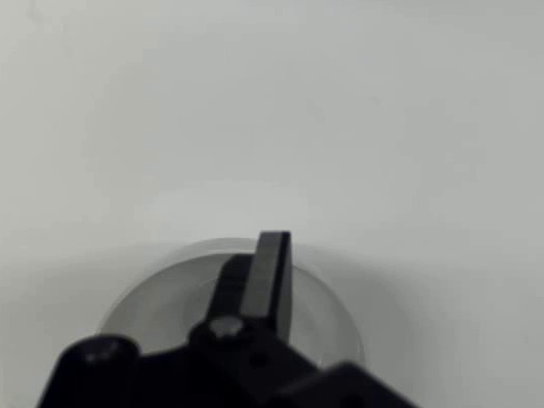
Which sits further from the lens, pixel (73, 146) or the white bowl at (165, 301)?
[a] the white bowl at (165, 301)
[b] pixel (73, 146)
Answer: [b]
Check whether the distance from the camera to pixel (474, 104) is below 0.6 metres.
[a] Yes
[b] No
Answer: [a]
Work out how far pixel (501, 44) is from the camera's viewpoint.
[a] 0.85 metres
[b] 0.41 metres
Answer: [b]
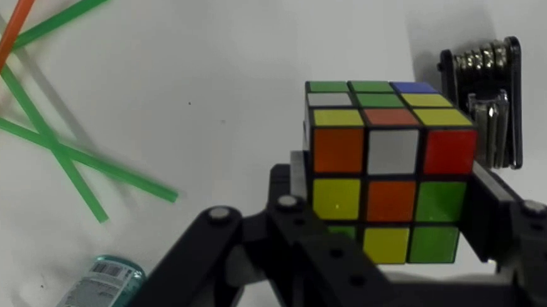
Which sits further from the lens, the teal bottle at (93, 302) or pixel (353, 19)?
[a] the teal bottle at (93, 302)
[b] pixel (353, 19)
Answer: [a]
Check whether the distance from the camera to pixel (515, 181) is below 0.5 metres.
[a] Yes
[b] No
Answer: [a]
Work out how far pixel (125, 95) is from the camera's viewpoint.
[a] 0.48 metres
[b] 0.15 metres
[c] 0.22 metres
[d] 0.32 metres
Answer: [d]
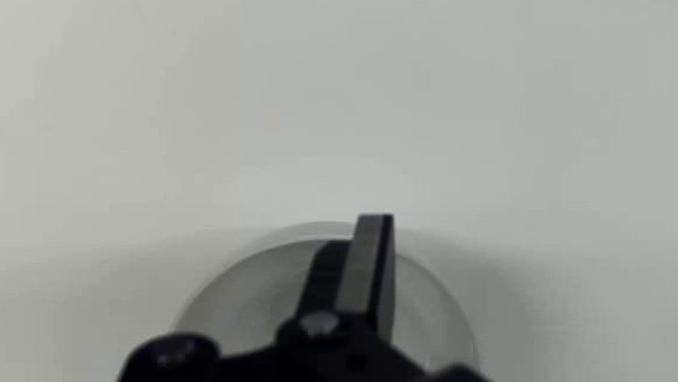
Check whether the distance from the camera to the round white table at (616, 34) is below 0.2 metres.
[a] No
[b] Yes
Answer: [a]
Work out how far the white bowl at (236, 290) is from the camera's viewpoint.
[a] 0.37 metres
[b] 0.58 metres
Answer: [a]
